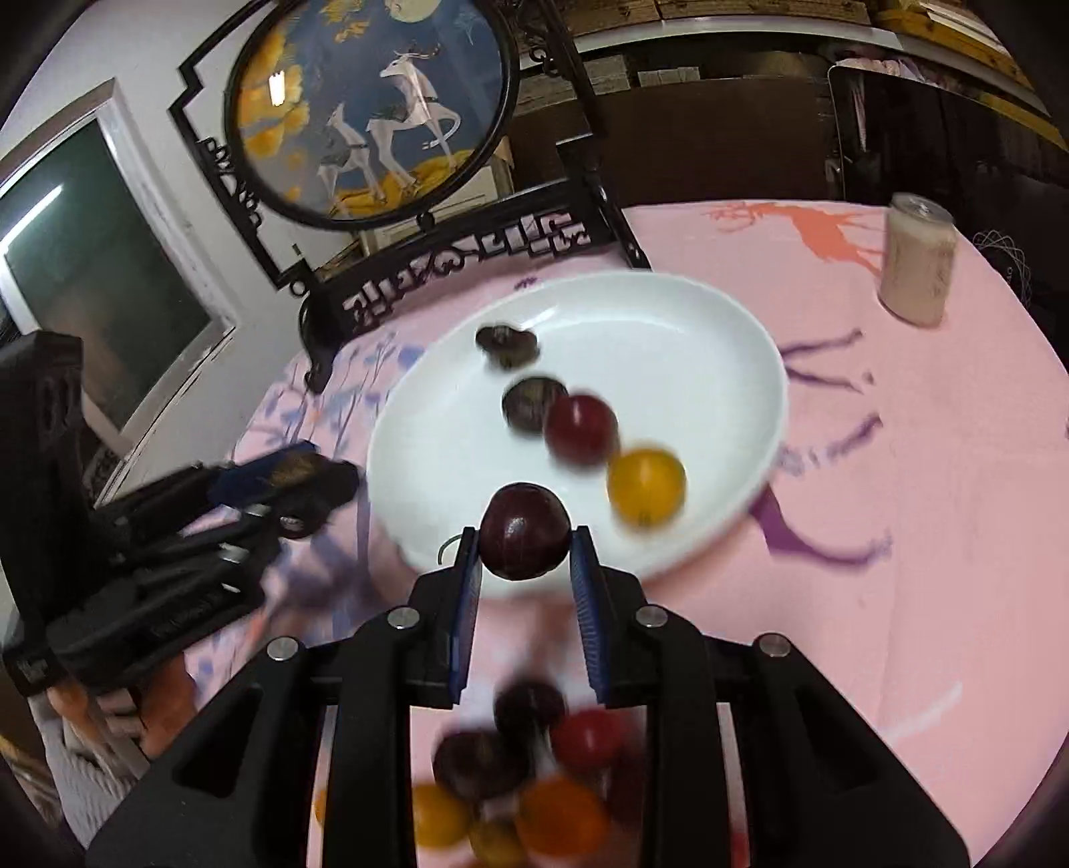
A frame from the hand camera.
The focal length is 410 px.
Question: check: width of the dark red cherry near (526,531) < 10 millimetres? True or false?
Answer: false

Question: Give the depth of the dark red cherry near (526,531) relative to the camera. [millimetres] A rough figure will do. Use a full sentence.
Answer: The estimated depth of the dark red cherry near (526,531) from the camera is 114 millimetres.

